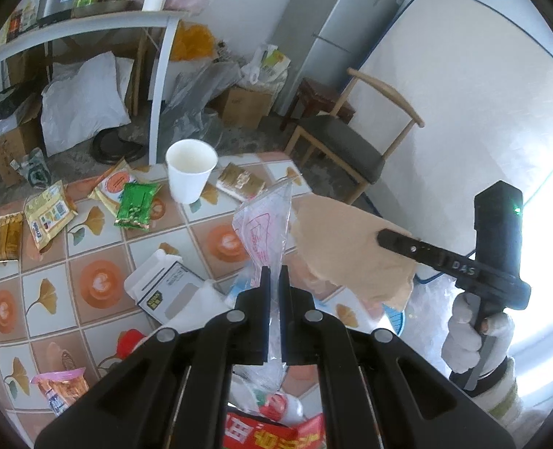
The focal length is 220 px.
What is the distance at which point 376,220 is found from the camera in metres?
0.206

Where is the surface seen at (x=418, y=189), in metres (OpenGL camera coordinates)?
(0.856, 0.206, -1.147)

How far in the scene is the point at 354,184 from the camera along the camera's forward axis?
4.976 ft

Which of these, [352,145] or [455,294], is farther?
[455,294]

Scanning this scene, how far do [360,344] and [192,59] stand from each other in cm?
162.9

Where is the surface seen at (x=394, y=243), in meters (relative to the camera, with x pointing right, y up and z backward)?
(0.115, -0.019, -0.197)

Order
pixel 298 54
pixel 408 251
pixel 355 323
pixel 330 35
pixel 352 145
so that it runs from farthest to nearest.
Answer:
pixel 298 54 > pixel 330 35 > pixel 352 145 > pixel 355 323 > pixel 408 251

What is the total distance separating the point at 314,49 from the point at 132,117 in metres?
1.299

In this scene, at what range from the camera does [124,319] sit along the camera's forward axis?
20.4cm

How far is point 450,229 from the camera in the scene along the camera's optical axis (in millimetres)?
1007

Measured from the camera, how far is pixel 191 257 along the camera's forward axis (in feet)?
0.956

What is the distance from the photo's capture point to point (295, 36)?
1.252 meters

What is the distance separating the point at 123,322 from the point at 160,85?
0.672 m

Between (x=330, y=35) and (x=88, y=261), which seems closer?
(x=88, y=261)

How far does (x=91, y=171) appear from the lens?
0.770 metres

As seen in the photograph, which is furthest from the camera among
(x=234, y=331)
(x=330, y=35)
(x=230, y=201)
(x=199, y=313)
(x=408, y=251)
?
(x=330, y=35)

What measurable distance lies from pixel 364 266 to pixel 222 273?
7.30 inches

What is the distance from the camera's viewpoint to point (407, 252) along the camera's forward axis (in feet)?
0.612

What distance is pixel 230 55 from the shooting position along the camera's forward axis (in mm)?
1301

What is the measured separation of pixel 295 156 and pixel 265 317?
1.427m

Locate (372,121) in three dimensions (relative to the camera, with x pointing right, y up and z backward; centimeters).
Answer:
(66.1, 70.3, -132.5)

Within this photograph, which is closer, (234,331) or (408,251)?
(234,331)

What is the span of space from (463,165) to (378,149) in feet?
1.939
